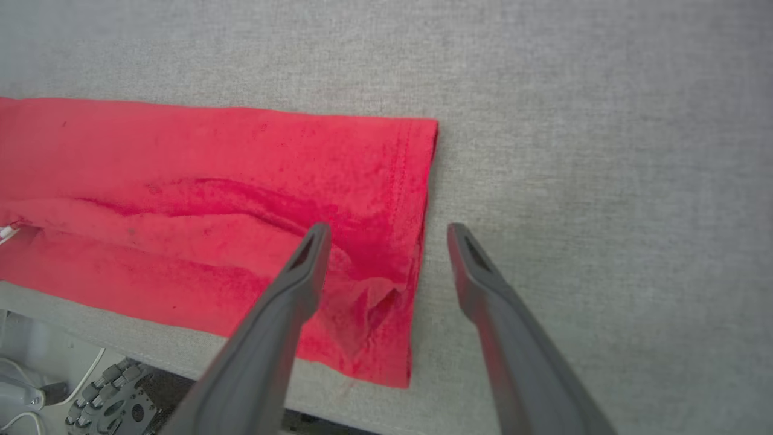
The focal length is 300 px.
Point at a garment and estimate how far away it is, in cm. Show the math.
Position in the image: (165, 198)
Endpoints: (204, 330), (219, 108)
Size in pixels = √((219 − 204)² + (330 − 108)²) = 223 px
Physical size ≈ 12.9 cm
Distance from the camera = focal length × physical size ÷ size in pixels = 300 × 12.9 ÷ 223 = 17.4 cm
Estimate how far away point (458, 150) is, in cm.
14.1
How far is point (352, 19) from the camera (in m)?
0.160
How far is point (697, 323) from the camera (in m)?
0.115
